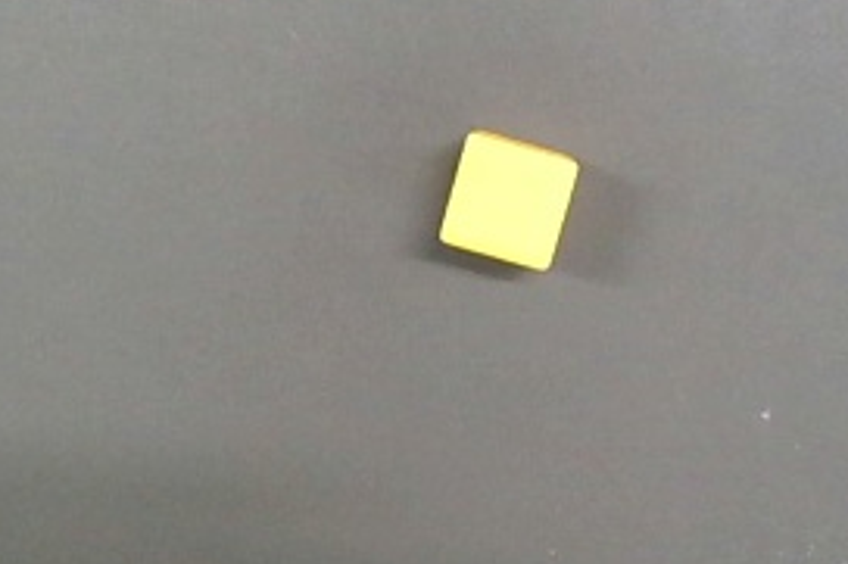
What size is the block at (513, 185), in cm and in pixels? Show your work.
Real size: about 5.4 cm
Edge pixels: (492, 261), (526, 141)
Apparent size = sqrt((526 - 492)^2 + (261 - 141)^2) = 125 px
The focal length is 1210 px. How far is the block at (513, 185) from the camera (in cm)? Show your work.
Distance from the camera = focal length * real size / apparent size = 1210 * 5.4 / 125 = 52.3 cm
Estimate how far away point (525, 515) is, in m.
0.59
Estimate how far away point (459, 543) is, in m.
0.60
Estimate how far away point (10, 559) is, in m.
0.61
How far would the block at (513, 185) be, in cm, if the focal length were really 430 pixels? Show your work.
Distance from the camera = focal length * real size / apparent size = 430 * 5.4 / 125 = 18.6 cm
